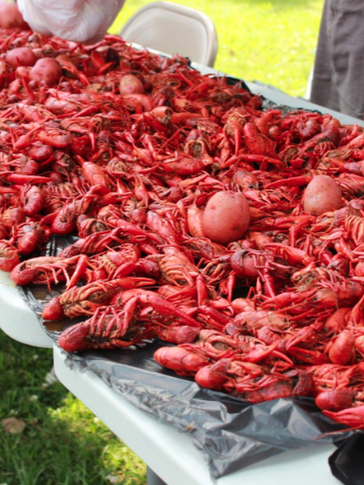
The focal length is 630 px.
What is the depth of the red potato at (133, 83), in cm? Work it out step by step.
Edges: (119, 85), (143, 86)
Actual span ≈ 9.7 cm
Apparent span = √((143 - 119)² + (86 - 85)²) = 24 px
Depth = focal length · actual span / apparent span = 630 · 9.7 / 24 = 254.6 cm
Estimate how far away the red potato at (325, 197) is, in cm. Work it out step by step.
Edges: (301, 201), (343, 201)
Actual span ≈ 11.2 cm
Apparent span = 343 - 301 = 42 px
Depth = focal length · actual span / apparent span = 630 · 11.2 / 42 = 168.0 cm
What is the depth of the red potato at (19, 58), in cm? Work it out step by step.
Edges: (5, 58), (35, 55)
Actual span ≈ 13.1 cm
Apparent span = √((35 - 5)² + (58 - 55)²) = 30 px
Depth = focal length · actual span / apparent span = 630 · 13.1 / 30 = 275.1 cm
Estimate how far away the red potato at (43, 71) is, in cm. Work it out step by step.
Edges: (29, 71), (61, 71)
Actual span ≈ 12.7 cm
Apparent span = 61 - 29 = 32 px
Depth = focal length · actual span / apparent span = 630 · 12.7 / 32 = 250.0 cm
